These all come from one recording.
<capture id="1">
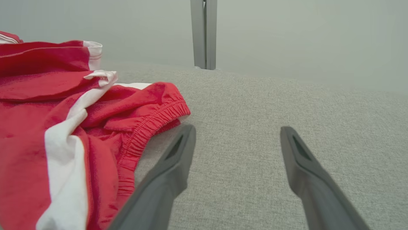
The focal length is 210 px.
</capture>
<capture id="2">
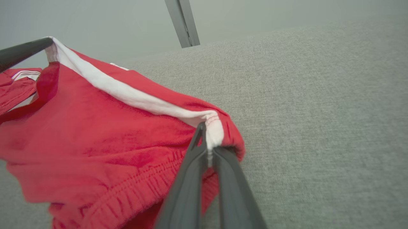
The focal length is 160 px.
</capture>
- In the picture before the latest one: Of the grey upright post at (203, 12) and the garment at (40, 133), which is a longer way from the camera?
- the grey upright post
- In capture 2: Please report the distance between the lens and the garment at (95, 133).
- 149 mm
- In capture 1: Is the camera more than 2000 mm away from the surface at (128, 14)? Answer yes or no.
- no
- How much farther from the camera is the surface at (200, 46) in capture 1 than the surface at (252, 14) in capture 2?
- 191 mm
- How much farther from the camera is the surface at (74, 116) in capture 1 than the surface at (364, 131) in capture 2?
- 107 mm
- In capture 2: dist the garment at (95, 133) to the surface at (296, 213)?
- 172 mm
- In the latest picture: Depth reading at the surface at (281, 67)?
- 181 mm
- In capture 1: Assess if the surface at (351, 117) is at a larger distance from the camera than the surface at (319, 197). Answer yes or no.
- yes
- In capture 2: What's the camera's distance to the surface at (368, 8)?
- 459 mm
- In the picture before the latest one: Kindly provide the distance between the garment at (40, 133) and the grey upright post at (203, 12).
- 576 mm
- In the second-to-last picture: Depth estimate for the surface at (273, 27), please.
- 612 mm
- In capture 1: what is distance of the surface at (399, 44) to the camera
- 547 mm
